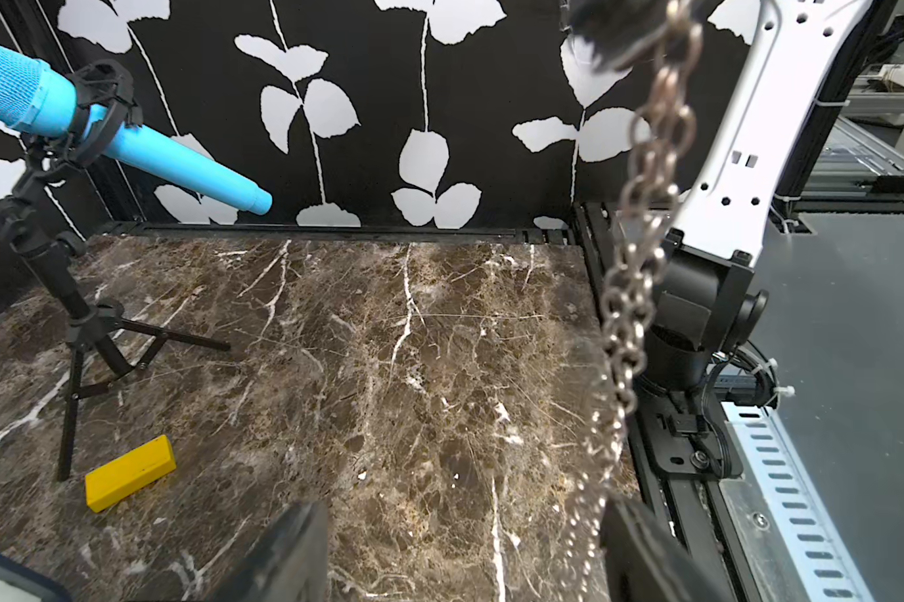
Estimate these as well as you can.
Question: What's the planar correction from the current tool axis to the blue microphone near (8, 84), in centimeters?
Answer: left 29.2 cm, up 5.9 cm

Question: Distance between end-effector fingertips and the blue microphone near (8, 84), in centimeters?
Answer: ~38.2 cm

